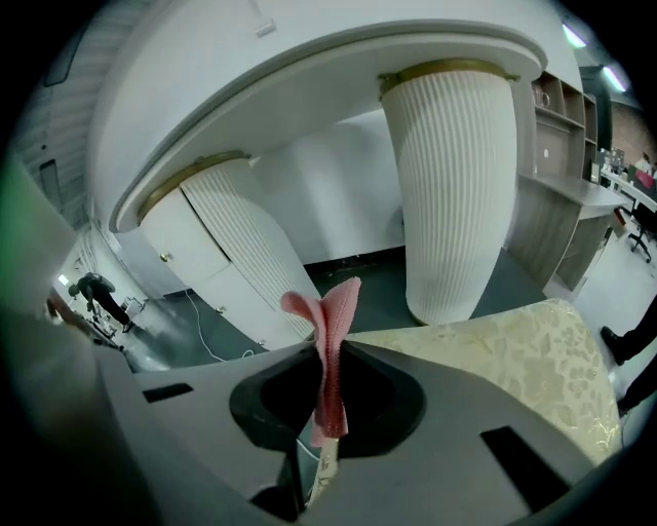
[request] I want to know how far the spot at pixel x=191, y=226 is from the camera. Tell me briefly.
[reply] 0.29 meters from the camera.
[request] In the actual world, the spot at pixel x=285, y=192 is how far from the spot at pixel x=313, y=349? Tell me briefly.
[reply] They're about 0.77 meters apart.
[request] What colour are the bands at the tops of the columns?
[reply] The bands are gold.
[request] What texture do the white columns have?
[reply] They have vertical ridges running along their length.
[request] How far is it from the pink textured cloth @ x=331, y=339 over to the spot at pixel x=191, y=226? Tell me briefly.
[reply] approx 0.40 meters
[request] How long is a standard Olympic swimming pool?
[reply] 50 metres
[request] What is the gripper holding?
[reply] It is holding a piece of pink cloth.
